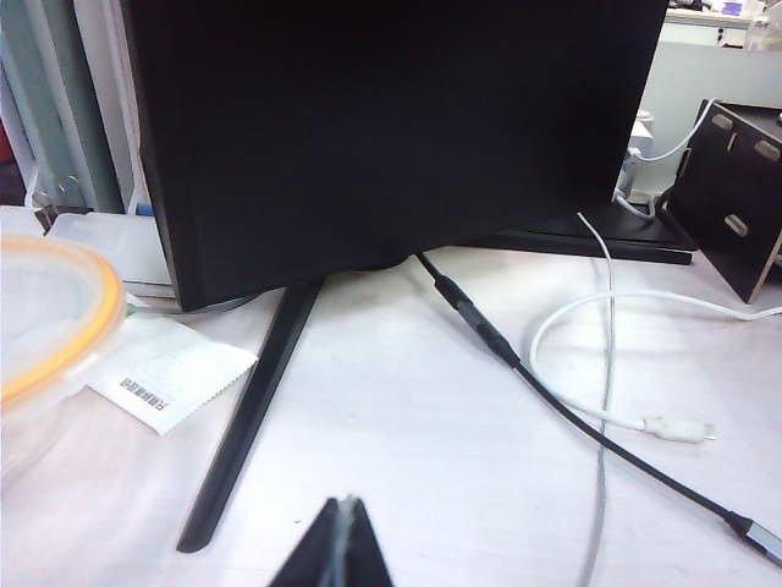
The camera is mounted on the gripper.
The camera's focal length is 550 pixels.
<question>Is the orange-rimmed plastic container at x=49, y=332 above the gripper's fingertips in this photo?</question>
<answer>Yes.</answer>
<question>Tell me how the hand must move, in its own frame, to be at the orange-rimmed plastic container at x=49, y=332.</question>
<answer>Left by 14.5 centimeters / down by 5.2 centimeters / forward by 13.8 centimeters.</answer>
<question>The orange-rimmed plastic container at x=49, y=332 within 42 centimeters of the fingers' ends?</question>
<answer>Yes.</answer>
